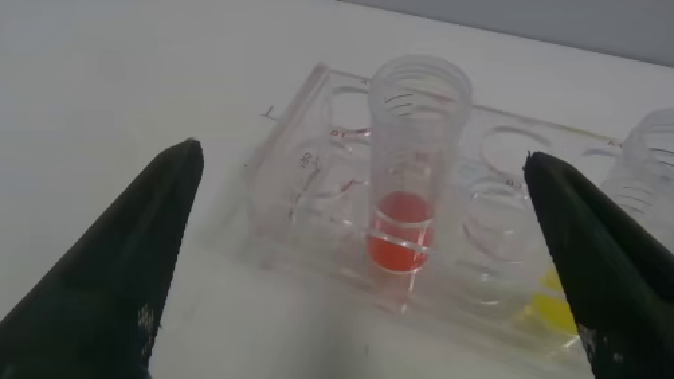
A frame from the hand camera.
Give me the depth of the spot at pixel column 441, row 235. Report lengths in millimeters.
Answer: I'd estimate 224 mm.
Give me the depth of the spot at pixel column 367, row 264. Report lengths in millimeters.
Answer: I'd estimate 226 mm.
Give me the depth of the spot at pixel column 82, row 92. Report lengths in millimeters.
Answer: I'd estimate 312 mm.
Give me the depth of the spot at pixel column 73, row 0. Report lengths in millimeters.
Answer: I'd estimate 389 mm.
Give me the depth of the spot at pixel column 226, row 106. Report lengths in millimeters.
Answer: I'd estimate 301 mm.
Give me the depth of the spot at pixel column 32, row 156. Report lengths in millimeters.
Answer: I'd estimate 274 mm.
